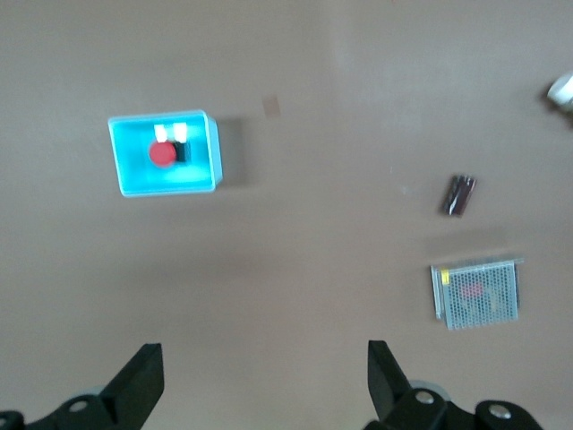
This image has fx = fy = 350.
Side to side, the width of the red button is about 4 centimetres.
The depth at the cyan box is 56 centimetres.
